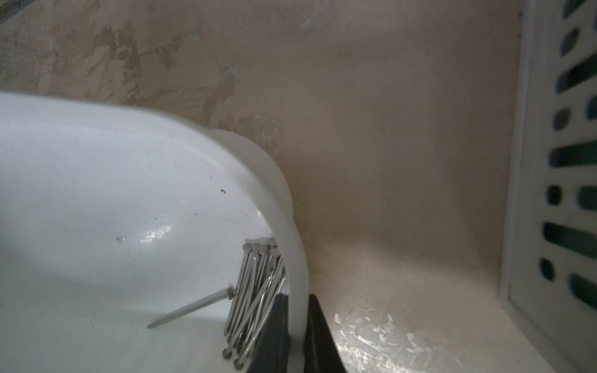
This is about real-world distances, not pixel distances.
Q: Distance between the spot at (542, 146) and the spot at (500, 321) please
Tell me briefly.
A: Somewhere around 77 millimetres.
Q: What's the range from the camera to the spot at (500, 321)? Answer in a sentence.
A: The depth is 106 millimetres.
Q: Find the real distance, not the image one, between the spot at (544, 154) and the spot at (482, 172). Tell me briefly.
A: About 25 millimetres, straight-line.
Q: What's the distance to the spot at (149, 333) from the camera position? Tell me briefly.
A: 152 millimetres.
